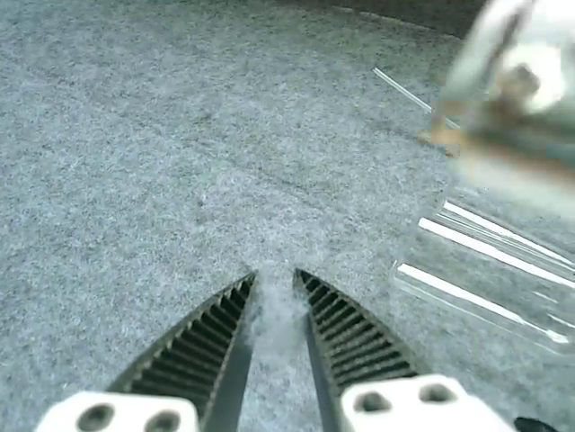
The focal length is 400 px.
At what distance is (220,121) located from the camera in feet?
0.93

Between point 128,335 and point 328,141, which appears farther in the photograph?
point 328,141

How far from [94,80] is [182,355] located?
283 mm

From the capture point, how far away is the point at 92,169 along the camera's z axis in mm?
259

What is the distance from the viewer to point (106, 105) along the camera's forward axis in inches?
11.54

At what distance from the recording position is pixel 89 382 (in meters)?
0.19

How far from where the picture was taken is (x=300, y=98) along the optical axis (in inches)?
11.60

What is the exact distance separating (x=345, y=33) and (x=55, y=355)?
1.004 ft

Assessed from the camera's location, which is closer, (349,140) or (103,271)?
(103,271)

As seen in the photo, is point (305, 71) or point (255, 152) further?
point (305, 71)

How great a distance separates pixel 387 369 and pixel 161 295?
14.9 cm

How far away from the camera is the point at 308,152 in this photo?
264 millimetres

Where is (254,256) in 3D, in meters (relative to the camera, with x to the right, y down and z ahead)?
(-0.018, 0.022, 0.221)

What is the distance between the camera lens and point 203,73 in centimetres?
31.3

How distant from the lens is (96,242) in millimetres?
228

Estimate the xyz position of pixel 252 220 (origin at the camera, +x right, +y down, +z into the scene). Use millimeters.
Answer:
(-20, 3, 234)

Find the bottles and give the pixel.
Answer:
(490, 270)
